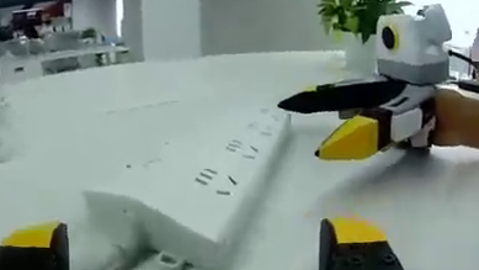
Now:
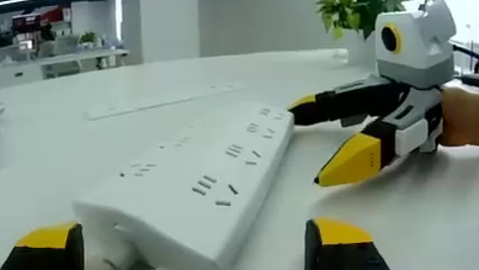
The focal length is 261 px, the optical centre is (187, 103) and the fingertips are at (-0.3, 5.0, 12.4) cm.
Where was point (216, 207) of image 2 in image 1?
[217, 196]
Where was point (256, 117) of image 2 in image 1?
[255, 115]
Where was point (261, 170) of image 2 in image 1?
[259, 163]
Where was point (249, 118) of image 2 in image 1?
[248, 117]
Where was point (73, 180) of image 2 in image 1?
[82, 172]
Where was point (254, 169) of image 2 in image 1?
[252, 162]
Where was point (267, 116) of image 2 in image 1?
[266, 115]
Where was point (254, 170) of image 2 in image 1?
[252, 163]
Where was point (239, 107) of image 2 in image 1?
[239, 106]
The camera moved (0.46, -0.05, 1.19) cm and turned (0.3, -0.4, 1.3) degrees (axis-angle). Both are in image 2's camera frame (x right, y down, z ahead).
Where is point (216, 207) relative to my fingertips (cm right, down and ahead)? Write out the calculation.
In image 1: (217, 196)
Lens distortion: too large to triangulate
Estimated depth: about 11.1 cm
Right of the camera: about 1.3 cm
Down from the camera: about 4.7 cm
Offset = (right, down, depth) - fingertips = (1.3, 4.7, 11.1) - (-0.3, 5.0, 12.4) = (1.6, -0.3, -1.3) cm
Would closing now pinch that exact spot? yes
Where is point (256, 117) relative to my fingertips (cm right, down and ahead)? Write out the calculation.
In image 1: (255, 115)
Lens distortion: small
Without the rotation = (255, 115) rotated by (-0.3, 0.4, -1.3) degrees = (257, 115)
Shift in y = 115 - 117 = -2 px, too small to triangulate
Estimated depth: about 21.1 cm
Right of the camera = (x - centre x) * depth / focal length = (256 - 187) * 21.1 / 261 = 5.6 cm
Down from the camera = (y - centre y) * depth / focal length = (117 - 103) * 21.1 / 261 = 1.1 cm
Offset = (right, down, depth) - fingertips = (5.6, 1.1, 21.1) - (-0.3, 5.0, 12.4) = (5.9, -3.9, 8.7) cm
Would closing now pinch that exact spot? no
